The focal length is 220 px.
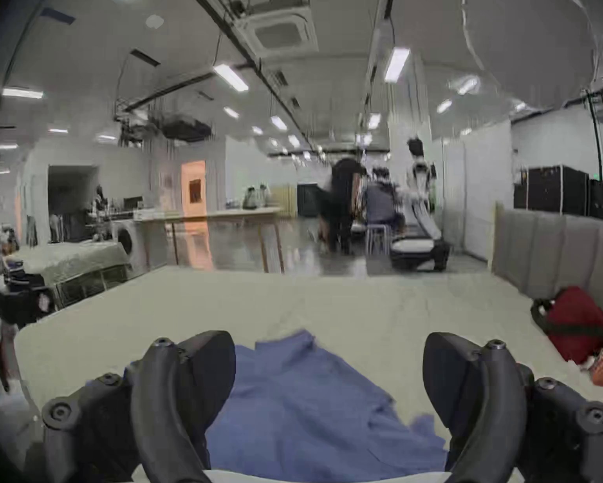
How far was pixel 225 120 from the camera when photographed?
7723mm

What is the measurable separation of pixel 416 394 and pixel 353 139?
8868 millimetres

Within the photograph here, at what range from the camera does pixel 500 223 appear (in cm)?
78.4

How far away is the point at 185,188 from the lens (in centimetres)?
734.4

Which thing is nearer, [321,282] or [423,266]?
[321,282]

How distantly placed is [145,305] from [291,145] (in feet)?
26.642

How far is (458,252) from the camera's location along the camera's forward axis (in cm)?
281.8

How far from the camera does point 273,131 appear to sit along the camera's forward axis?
7.818 metres

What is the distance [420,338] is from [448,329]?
109mm

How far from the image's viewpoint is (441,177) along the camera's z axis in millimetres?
3420

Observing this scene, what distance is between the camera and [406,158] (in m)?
5.147

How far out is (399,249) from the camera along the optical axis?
232.7 centimetres

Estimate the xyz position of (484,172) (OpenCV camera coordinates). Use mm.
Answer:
(2332, -889, 2093)

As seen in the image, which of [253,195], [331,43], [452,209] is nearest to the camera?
[452,209]

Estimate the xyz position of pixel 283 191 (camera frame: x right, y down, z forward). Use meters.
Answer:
(-0.695, -1.894, 8.262)

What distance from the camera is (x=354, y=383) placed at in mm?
404

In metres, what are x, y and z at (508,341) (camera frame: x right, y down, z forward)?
(0.562, 0.289, 0.389)

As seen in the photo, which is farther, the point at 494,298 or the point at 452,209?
the point at 452,209

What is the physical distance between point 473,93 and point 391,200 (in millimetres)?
7111

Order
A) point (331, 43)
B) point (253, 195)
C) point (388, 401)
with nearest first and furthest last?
1. point (388, 401)
2. point (331, 43)
3. point (253, 195)

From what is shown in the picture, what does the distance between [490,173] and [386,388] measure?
2.920 metres

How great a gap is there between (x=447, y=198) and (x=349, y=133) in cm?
587.8

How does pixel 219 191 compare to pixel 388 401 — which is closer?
pixel 388 401
